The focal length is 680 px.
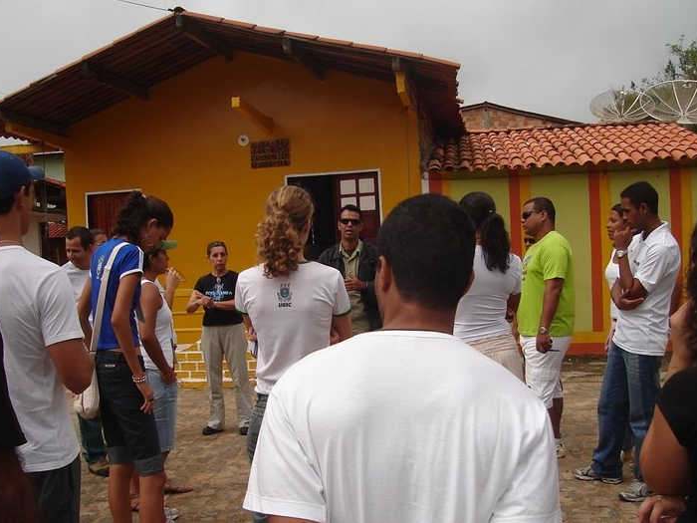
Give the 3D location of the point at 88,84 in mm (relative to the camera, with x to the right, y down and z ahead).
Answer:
(-3830, -2608, 9868)

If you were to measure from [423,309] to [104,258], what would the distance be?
2381 millimetres

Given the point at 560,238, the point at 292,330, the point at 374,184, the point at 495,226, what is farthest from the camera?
the point at 374,184

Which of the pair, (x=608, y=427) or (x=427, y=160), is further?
(x=427, y=160)

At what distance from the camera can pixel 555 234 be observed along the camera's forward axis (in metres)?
5.01

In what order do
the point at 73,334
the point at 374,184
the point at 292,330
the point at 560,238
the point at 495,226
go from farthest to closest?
the point at 374,184, the point at 560,238, the point at 495,226, the point at 292,330, the point at 73,334

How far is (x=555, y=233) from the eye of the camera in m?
5.02

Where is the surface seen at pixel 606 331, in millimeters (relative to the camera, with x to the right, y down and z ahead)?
(3838, 1036, 10145)

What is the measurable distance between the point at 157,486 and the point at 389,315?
2423 mm

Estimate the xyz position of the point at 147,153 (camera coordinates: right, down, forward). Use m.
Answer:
(-3.24, -1.74, 10.87)

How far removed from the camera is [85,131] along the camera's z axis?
11021mm

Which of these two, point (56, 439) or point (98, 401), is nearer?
point (56, 439)

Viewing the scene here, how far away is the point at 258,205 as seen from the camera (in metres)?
10.5

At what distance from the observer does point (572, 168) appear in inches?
397

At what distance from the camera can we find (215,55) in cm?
1049

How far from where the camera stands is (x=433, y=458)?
1307 millimetres

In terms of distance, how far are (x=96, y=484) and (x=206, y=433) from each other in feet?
5.03

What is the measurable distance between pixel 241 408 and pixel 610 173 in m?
6.55

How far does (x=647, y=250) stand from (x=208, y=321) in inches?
172

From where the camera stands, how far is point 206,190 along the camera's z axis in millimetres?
10701

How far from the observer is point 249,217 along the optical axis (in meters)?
10.6

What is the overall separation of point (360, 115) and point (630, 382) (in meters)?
6.66

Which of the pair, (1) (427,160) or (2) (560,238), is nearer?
(2) (560,238)
